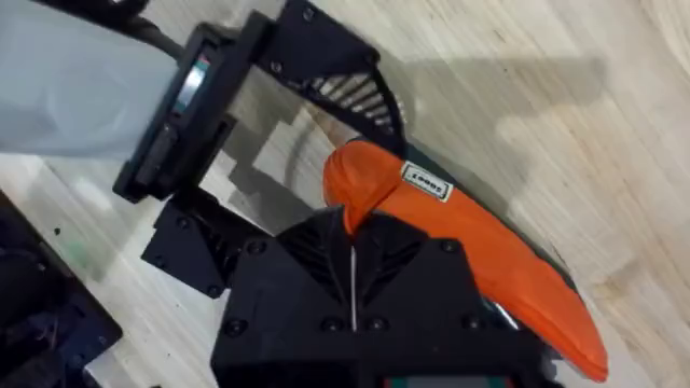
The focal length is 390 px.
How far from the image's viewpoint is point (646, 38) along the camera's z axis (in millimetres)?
269

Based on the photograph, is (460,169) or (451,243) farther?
(460,169)

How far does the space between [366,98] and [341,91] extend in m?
0.014

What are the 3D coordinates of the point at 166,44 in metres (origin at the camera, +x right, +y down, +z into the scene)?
(-0.094, -0.074, 0.203)

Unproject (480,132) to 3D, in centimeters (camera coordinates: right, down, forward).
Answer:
(9.9, -4.3, 29.9)

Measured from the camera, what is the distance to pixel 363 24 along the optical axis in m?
0.295

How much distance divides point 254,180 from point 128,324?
0.205m

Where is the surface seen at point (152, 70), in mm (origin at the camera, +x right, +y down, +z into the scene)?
(-89, -53, 178)

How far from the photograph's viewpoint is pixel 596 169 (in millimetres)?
292

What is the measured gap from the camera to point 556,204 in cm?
30.2

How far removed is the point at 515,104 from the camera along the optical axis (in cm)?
29.1

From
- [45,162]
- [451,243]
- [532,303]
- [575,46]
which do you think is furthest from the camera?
[45,162]

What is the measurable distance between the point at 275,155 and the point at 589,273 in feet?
0.877

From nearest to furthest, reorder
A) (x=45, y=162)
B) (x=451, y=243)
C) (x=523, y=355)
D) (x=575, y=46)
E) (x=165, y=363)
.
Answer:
(x=523, y=355), (x=451, y=243), (x=575, y=46), (x=45, y=162), (x=165, y=363)

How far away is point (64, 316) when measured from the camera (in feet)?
1.265

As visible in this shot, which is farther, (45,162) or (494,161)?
(45,162)

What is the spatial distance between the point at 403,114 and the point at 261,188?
13.4cm

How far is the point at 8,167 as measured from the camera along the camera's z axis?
37.1cm

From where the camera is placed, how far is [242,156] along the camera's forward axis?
333 millimetres

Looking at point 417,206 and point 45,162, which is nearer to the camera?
point 417,206

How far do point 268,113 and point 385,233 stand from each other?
0.587ft

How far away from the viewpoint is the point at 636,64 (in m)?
0.273

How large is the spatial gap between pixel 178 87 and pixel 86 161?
0.771 ft
